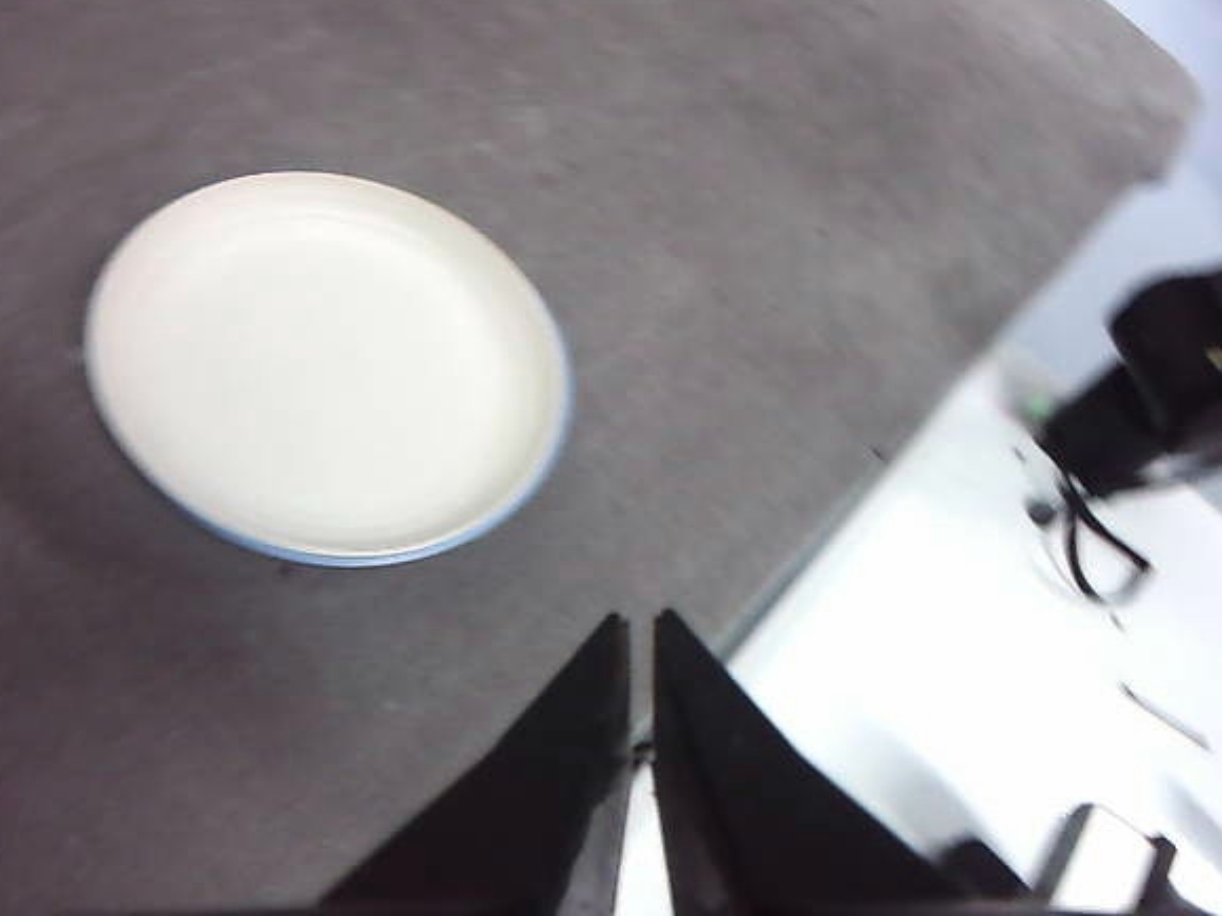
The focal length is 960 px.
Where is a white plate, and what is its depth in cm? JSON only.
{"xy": [321, 359], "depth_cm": 46.2}
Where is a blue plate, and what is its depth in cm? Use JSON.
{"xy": [554, 442], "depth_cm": 47.2}
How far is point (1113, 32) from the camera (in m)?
0.905
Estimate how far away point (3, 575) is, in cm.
37.4
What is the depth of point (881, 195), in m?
0.672
